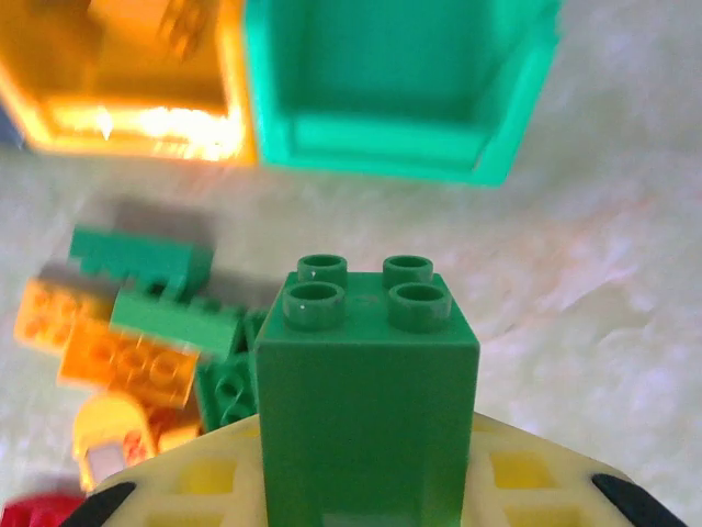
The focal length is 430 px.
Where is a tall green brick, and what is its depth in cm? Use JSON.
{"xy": [366, 372], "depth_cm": 6.4}
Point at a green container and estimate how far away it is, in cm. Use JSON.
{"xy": [422, 90], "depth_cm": 23.9}
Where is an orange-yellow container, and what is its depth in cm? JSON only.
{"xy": [129, 77], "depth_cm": 24.5}
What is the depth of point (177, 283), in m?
0.215
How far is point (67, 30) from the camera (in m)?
0.221
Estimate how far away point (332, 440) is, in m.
0.067
